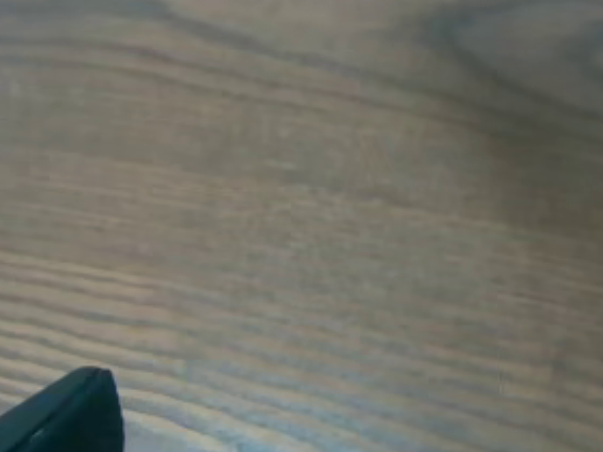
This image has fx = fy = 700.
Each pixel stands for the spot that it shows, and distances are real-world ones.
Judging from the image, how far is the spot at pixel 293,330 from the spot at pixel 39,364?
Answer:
Best guess: 13.8 centimeters.
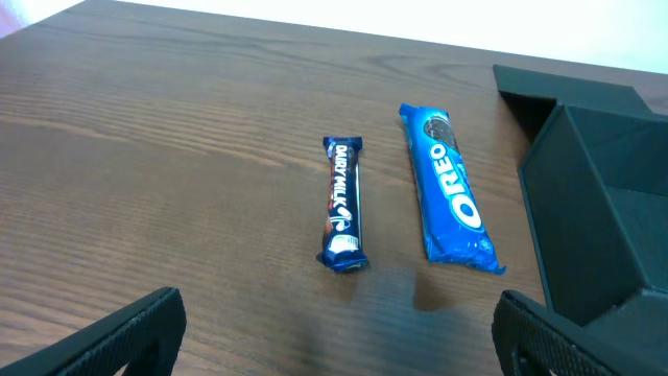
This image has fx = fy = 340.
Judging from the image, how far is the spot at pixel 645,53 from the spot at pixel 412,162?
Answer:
Best guess: 49.0 centimeters.
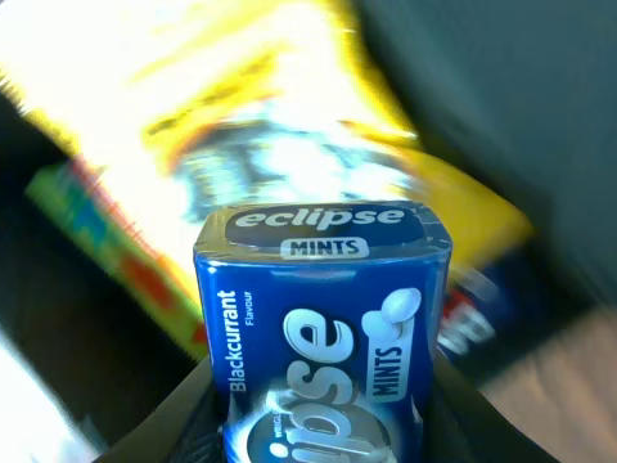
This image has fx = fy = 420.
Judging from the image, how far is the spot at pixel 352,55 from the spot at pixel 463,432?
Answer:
Best guess: 15.9 centimeters.
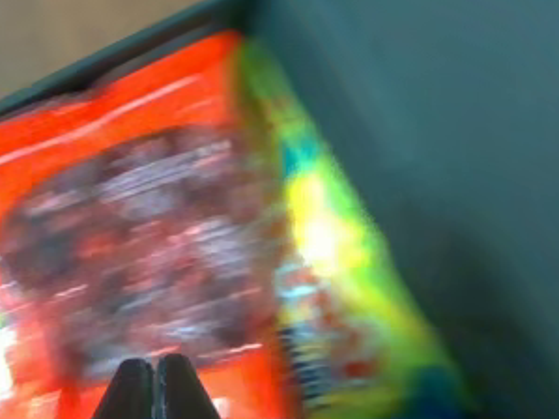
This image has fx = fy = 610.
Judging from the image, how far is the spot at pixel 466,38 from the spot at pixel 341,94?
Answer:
Best guess: 7.0 centimeters.
